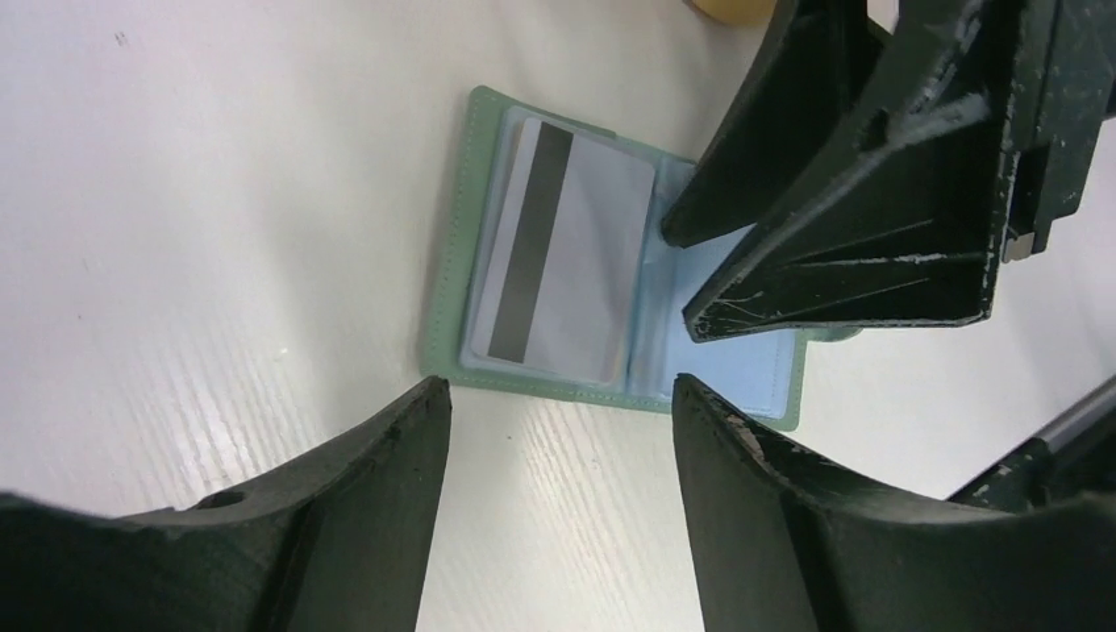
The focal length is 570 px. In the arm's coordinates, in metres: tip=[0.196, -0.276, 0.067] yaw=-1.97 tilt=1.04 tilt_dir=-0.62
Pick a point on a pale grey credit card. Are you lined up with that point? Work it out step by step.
Pale grey credit card: pixel (567, 244)
Going straight down, the gripper lands at: (508, 388)
Gap right in the picture ≈ 0.021 m
Gap up in the picture ≈ 0.051 m
Picture right, in the arm's axes = (cos(yaw), sin(yaw)) = (cos(-1.97), sin(-1.97)) = (-0.389, -0.921)
Picture up, in the arm's axes = (-sin(yaw), cos(yaw)) = (0.921, -0.389)
Move = gap right * picture right + gap up * picture up = 0.021 * (-0.389, -0.921) + 0.051 * (0.921, -0.389) = (0.039, -0.039) m
New position = tip + move = (0.196, -0.276) + (0.039, -0.039) = (0.235, -0.315) m
Length of the move = sqrt(0.039^2 + (-0.039)^2) = 0.055 m
Lined up (within 0.02 m)? 0.055 >= 0.02, so no
